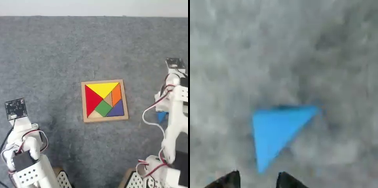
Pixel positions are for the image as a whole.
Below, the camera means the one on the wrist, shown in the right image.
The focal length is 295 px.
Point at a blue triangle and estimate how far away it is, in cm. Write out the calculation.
Pixel: (278, 131)
Endpoints: (257, 110), (289, 140)
Size in the image = √((289 - 257)² + (140 - 110)²) = 44 px
Actual size ≈ 2.4 cm
Distance = focal length · actual size / size in the image = 295 · 2.4 / 44 = 16.1 cm
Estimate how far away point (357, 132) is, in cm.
16.8
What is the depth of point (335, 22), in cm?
14.9
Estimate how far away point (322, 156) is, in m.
0.174
